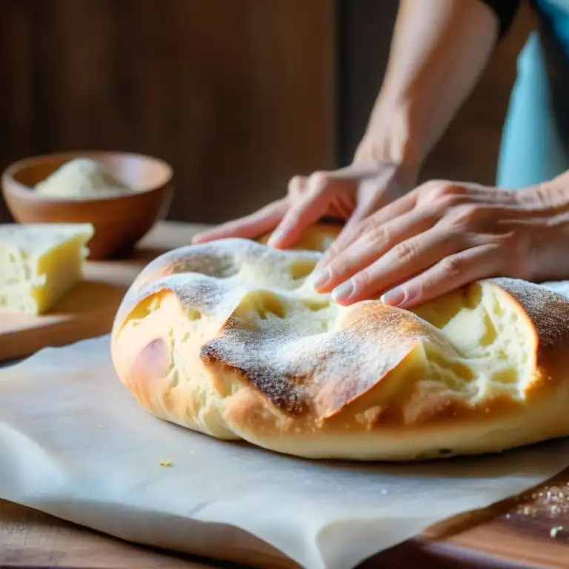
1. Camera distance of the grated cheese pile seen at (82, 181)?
43.7 inches
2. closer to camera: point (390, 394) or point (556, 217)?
Point (390, 394)
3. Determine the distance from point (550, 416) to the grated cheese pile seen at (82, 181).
19.0 inches
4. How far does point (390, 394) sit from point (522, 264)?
5.9 inches
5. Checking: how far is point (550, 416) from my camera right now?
30.6 inches
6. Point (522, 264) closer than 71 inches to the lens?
Yes
